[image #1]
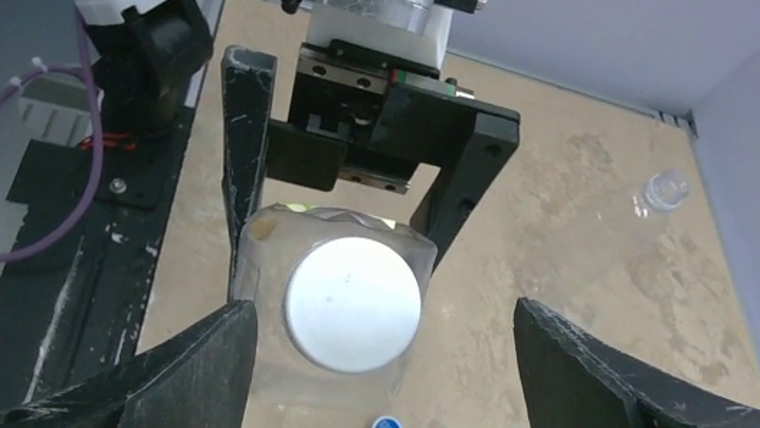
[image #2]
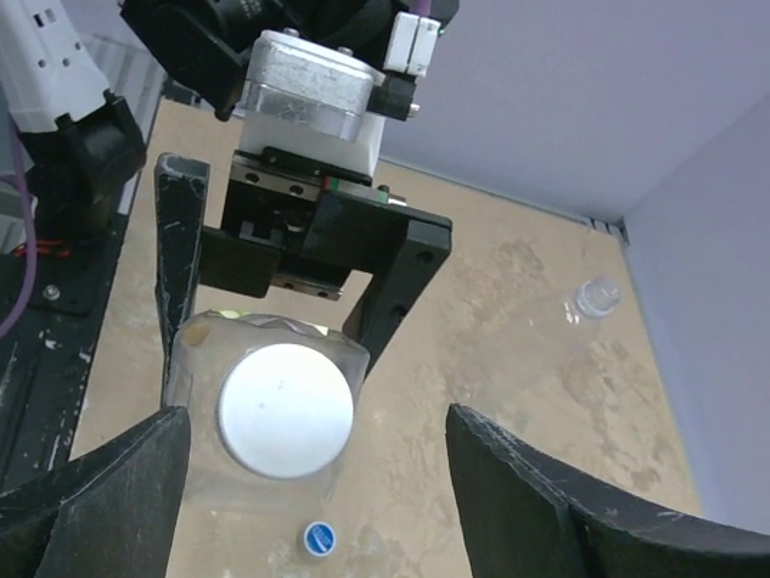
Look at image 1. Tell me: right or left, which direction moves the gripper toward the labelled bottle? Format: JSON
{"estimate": "right"}

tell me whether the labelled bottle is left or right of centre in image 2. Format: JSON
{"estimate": "right"}

